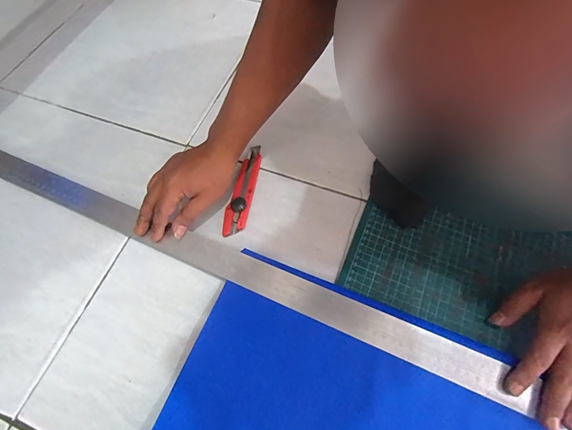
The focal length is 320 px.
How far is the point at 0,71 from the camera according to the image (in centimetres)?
57.8

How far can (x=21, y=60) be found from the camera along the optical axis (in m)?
0.592

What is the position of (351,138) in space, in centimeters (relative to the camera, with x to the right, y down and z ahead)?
(10.3, -12.1, 50.9)

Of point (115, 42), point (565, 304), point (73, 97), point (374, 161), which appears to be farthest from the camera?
point (115, 42)

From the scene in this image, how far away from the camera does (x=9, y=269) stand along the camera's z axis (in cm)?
41.3

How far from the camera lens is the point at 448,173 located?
466 millimetres

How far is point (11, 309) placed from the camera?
390 millimetres

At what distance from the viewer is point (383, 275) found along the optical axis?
415 millimetres

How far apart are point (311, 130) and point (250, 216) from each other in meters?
0.185

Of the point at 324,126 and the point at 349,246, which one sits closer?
the point at 349,246

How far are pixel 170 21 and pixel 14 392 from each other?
2.211 ft

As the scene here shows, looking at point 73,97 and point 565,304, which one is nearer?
point 565,304

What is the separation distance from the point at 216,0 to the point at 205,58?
0.587 feet

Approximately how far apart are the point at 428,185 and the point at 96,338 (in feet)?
1.572

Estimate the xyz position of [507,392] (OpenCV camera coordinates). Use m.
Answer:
(0.224, 0.179, 0.339)

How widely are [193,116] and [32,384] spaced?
422 mm

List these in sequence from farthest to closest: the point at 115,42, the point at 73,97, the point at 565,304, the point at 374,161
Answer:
the point at 115,42, the point at 73,97, the point at 374,161, the point at 565,304

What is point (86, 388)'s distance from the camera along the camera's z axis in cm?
35.9

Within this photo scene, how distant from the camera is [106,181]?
0.473m

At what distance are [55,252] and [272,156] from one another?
330 mm

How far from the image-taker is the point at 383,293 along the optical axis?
403 millimetres

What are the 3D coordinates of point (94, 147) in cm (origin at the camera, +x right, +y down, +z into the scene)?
(-31.0, -11.0, 50.7)

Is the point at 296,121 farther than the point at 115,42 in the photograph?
No
